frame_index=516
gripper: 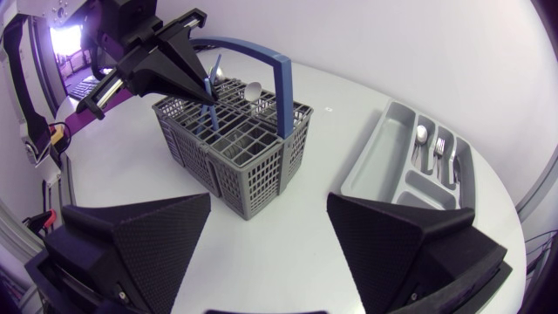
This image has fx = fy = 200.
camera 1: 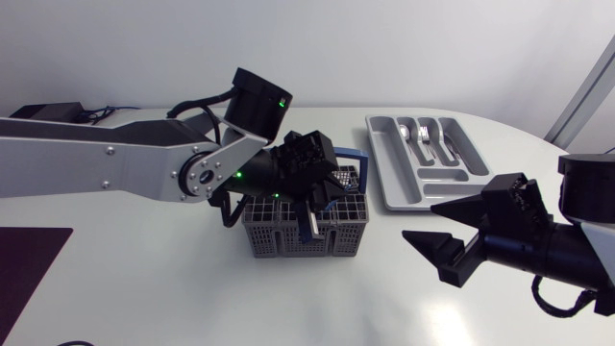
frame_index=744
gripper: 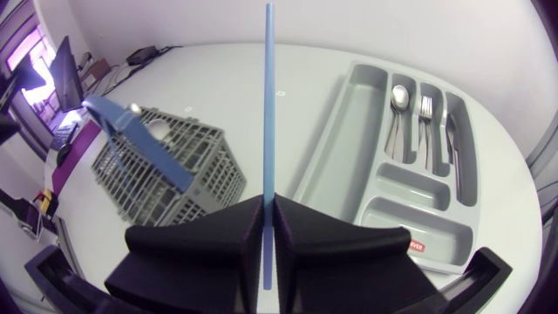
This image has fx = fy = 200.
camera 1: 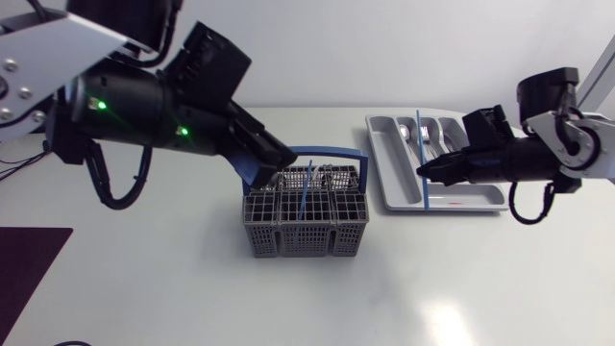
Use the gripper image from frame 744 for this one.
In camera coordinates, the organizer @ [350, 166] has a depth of 292 mm.
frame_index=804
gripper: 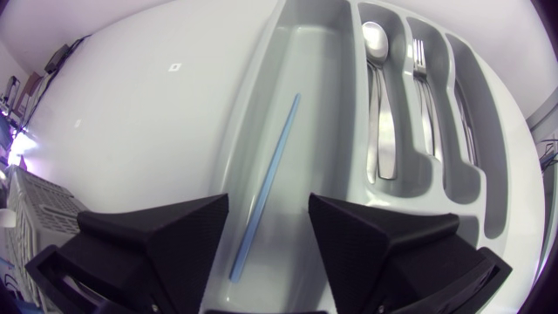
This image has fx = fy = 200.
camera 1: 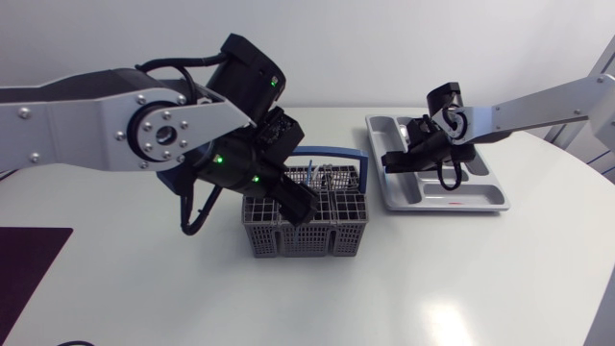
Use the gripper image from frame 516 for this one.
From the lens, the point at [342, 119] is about 470 mm away.
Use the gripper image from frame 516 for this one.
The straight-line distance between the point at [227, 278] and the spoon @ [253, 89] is 263 mm.
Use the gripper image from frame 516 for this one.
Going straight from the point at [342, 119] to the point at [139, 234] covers 487 mm.
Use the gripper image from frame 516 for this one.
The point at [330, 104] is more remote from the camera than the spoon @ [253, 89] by 243 mm.
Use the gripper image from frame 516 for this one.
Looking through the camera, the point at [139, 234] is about 43 mm away.
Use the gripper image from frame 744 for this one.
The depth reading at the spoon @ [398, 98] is 333 mm.
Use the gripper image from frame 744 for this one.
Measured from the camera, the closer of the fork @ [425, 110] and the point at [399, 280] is the point at [399, 280].
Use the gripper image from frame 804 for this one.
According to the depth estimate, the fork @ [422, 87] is 179 mm from the camera.
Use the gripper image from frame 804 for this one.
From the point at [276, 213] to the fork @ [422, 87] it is 218 mm.
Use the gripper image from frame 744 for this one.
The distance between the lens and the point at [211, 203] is 218 mm.
